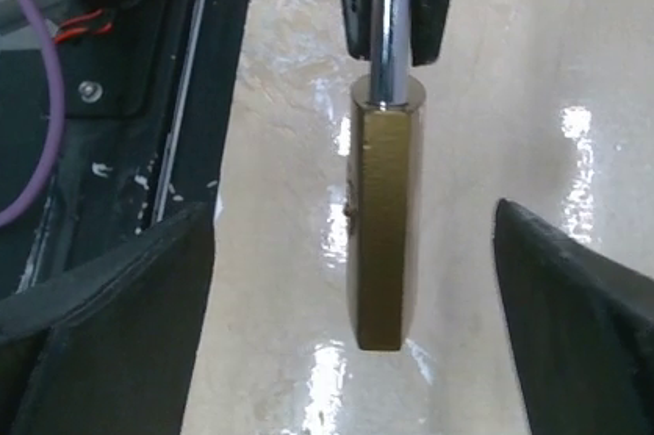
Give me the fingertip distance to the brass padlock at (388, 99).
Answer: 4.1 centimetres
